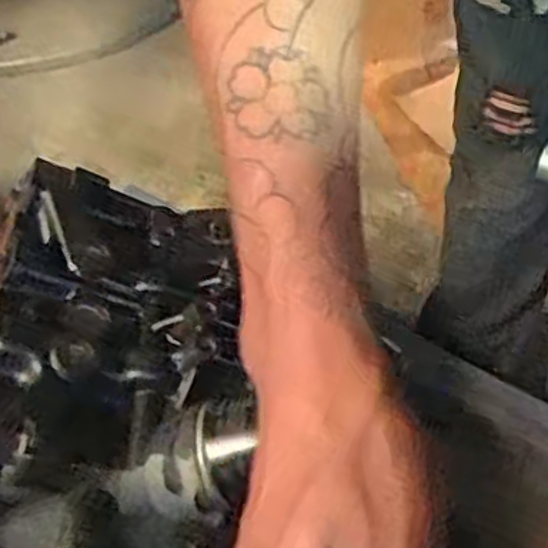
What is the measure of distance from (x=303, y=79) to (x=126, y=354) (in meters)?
0.338

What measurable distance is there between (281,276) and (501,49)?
0.382 meters

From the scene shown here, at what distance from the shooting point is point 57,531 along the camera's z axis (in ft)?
1.539

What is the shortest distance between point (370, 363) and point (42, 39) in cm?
139.0

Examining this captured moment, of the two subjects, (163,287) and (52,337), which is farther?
(163,287)

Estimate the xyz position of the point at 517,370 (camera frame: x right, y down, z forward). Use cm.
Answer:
(26.2, 10.2, 86.9)

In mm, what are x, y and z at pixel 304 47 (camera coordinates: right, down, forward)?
(12, -86, 296)

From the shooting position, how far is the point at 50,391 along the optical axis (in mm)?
541

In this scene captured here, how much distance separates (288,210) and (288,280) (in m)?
0.025

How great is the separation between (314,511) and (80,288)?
1.279 ft

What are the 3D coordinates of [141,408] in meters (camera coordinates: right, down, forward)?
(-0.090, 0.091, 0.575)

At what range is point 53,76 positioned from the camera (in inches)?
60.45

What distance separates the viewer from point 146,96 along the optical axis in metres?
1.499

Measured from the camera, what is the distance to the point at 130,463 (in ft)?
1.819

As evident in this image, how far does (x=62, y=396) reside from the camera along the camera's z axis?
0.544m

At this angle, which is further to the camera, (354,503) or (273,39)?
(273,39)

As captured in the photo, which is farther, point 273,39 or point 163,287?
point 163,287

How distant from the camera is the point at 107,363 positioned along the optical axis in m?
0.573

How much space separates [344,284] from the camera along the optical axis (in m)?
0.278

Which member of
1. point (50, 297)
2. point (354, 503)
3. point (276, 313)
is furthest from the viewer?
point (50, 297)

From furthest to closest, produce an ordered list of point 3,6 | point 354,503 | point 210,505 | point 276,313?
point 3,6
point 210,505
point 276,313
point 354,503

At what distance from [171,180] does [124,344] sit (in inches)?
28.90

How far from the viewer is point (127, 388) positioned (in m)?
0.574
